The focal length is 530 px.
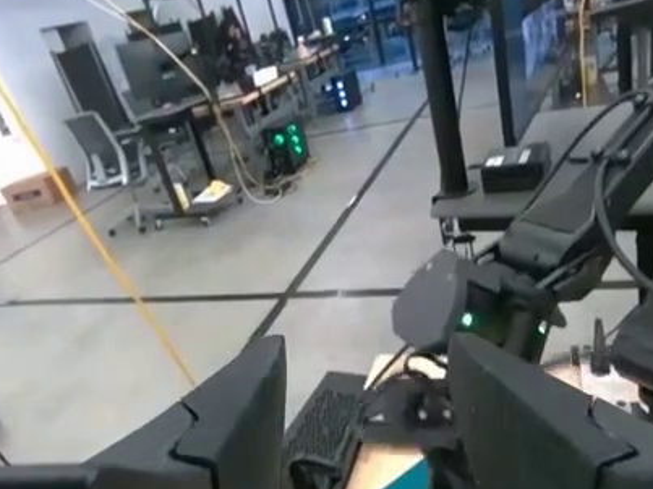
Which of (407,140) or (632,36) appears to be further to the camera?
(407,140)

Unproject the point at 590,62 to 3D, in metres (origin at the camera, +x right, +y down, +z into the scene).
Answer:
(1.707, -1.179, 3.446)

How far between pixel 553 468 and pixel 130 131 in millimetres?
4721

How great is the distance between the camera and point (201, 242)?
4.12 m

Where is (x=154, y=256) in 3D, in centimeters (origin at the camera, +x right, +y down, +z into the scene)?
(-134.9, 9.6, 408.1)

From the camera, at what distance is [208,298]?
3.21 meters

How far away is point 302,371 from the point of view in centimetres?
232.6

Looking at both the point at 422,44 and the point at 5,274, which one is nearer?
the point at 422,44

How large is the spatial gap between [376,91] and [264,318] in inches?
188.40

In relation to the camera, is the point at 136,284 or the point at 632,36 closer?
the point at 632,36

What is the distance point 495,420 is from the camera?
8.3cm

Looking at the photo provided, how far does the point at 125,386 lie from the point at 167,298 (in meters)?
0.88

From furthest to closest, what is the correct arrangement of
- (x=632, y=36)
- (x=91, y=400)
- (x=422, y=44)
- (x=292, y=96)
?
(x=292, y=96), (x=632, y=36), (x=91, y=400), (x=422, y=44)

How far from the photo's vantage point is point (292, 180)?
490.7cm

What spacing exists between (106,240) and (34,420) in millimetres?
2516

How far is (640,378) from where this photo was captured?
545 millimetres

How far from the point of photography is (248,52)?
519.4 cm

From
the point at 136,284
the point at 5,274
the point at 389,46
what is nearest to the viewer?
the point at 136,284

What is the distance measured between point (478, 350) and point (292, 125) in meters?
5.20

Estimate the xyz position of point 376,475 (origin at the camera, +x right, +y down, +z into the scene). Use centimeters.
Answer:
(6.3, 29.4, 66.0)

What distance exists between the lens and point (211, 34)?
4.72m

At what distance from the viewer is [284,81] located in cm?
534.0

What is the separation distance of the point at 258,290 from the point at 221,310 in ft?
0.83
